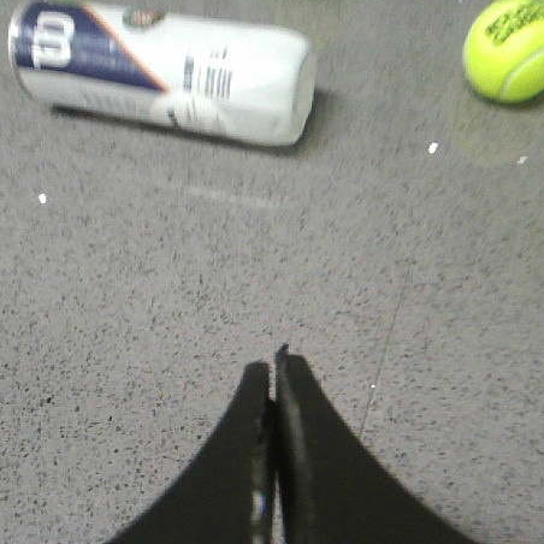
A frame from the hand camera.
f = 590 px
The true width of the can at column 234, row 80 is 70 millimeters.
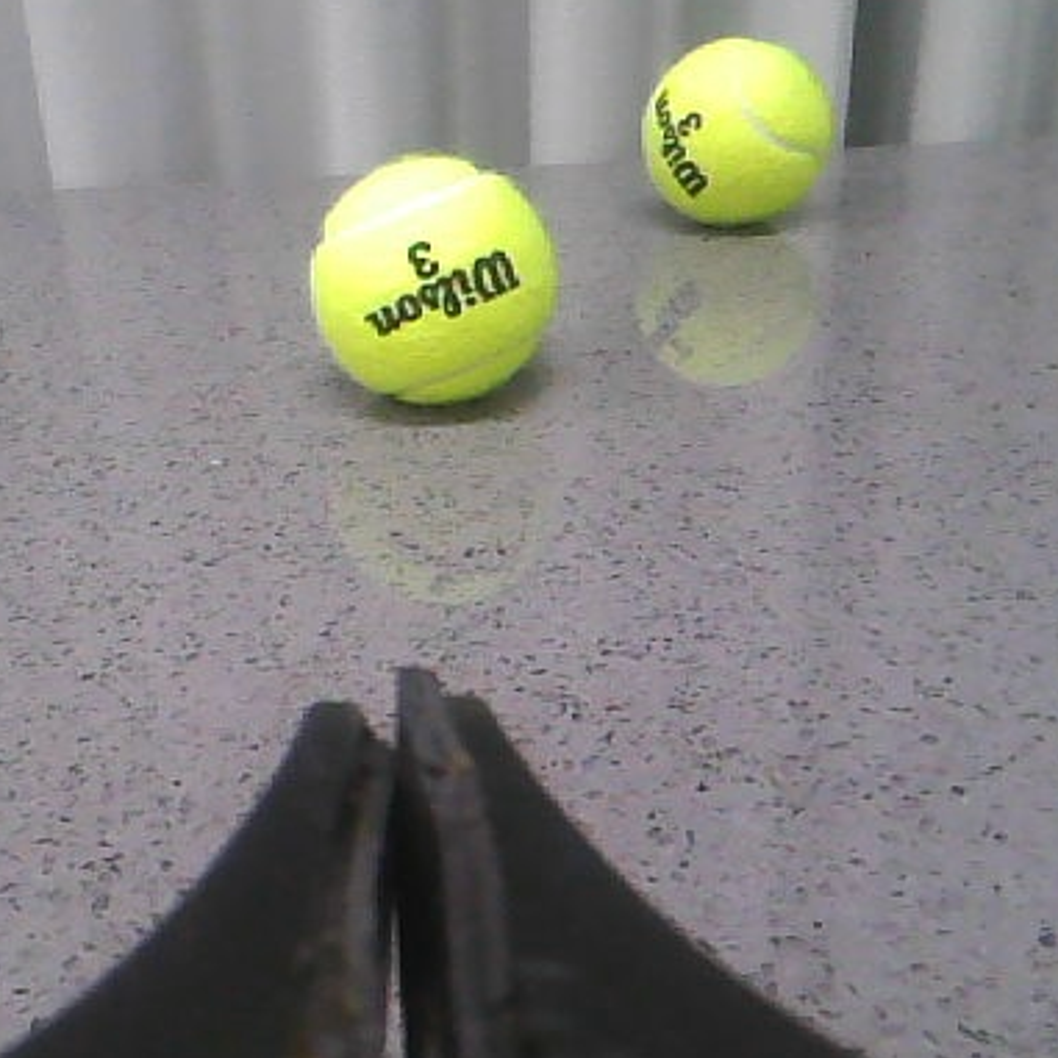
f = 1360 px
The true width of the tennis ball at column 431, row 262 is 62 millimeters.
